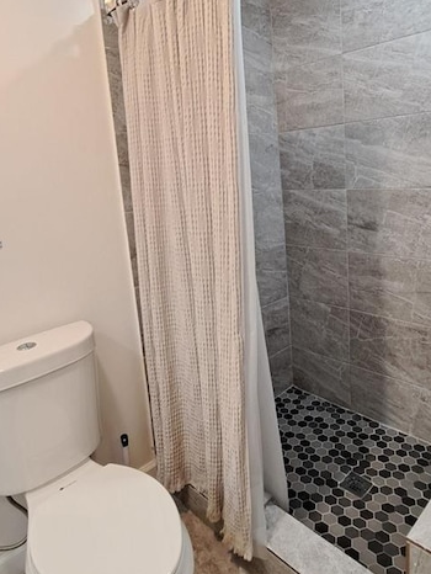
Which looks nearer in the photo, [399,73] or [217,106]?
[217,106]

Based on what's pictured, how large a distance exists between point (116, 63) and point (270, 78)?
0.86 meters

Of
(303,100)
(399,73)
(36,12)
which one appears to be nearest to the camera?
(36,12)

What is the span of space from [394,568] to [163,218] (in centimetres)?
137

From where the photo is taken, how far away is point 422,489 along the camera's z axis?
5.45ft

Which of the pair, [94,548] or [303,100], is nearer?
[94,548]

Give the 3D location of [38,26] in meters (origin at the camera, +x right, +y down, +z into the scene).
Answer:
(-0.57, -0.85, 1.25)

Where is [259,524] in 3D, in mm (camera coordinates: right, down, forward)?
(146, 742, 1376)

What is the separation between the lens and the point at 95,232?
150 centimetres

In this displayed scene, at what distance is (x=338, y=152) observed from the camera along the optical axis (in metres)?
1.78

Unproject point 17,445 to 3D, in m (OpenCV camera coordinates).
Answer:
(-0.57, 0.45, 1.28)

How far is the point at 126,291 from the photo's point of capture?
5.29 feet

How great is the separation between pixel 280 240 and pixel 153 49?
3.85 ft

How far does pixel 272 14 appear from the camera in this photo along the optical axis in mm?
1824

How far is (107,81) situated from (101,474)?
51.7 inches

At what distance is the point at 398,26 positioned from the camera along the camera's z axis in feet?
4.74

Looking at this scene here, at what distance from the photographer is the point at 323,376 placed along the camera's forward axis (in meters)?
2.19

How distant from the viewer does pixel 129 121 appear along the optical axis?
136cm

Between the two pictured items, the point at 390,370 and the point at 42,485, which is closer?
the point at 42,485

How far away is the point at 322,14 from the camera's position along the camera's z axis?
1651 mm

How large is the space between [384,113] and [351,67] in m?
0.26

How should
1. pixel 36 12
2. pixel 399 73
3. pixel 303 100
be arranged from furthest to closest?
pixel 303 100, pixel 399 73, pixel 36 12

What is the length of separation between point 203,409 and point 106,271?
615mm
